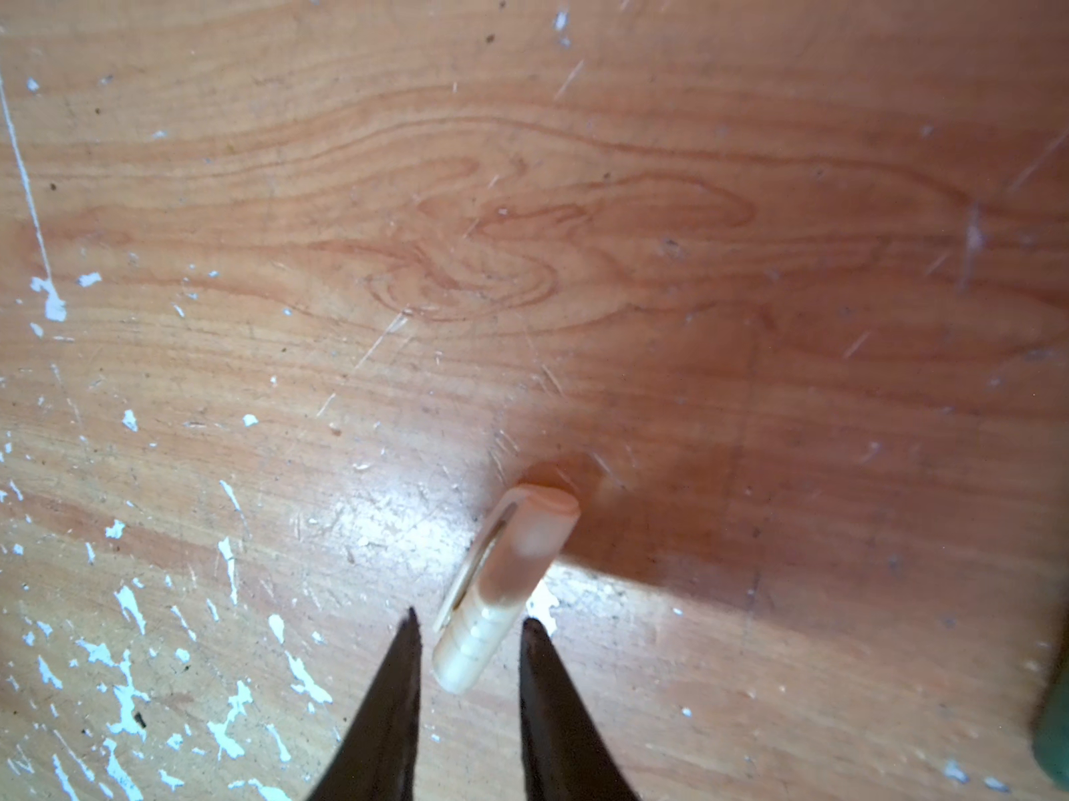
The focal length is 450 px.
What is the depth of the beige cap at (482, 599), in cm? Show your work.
Physical size ≈ 4.8 cm
Edge pixels: (435, 676), (553, 487)
Size in the image = sqrt((553 - 435)^2 + (676 - 487)^2) = 223 px
Depth = focal length * physical size / size in the image = 450 * 4.8 / 223 = 9.7 cm
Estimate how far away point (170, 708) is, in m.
0.177
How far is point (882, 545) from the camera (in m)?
0.088
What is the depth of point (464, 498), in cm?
11.5
